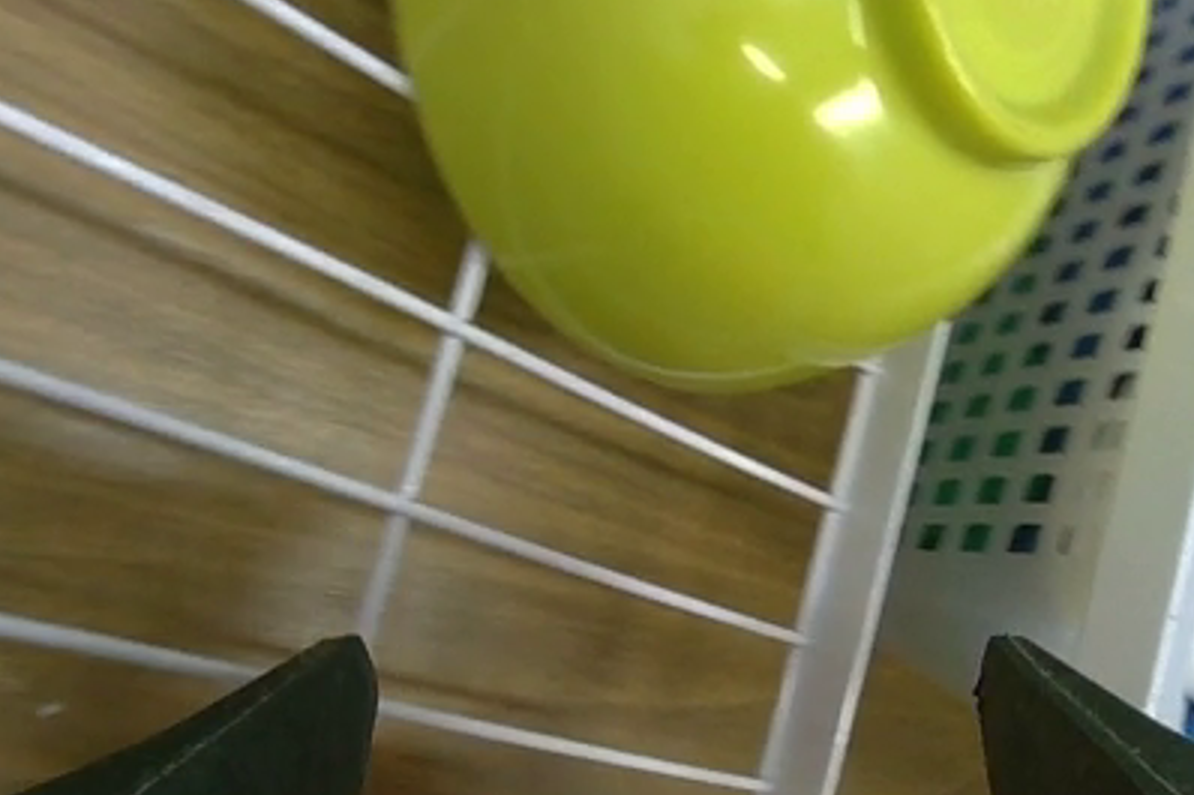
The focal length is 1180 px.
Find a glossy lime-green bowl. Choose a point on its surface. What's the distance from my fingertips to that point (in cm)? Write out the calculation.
Where the fingertips would meet: pixel (668, 666), depth ≈ 14.9 cm
Glossy lime-green bowl: pixel (763, 55), depth ≈ 13.2 cm
Ahead = object depth - fingertip depth = 13.2 - 14.9 = -1.7 cm
Right of the fingertips ≈ 1.1 cm
Down from the fingertips ≈ -7.1 cm
Total distance = √(ahead² + right² + down²) = √((-1.7)² + 1.1² + (-7.1)²) = 7.4 cm
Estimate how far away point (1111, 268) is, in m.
0.239
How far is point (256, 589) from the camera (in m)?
0.191
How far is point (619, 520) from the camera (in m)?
0.239
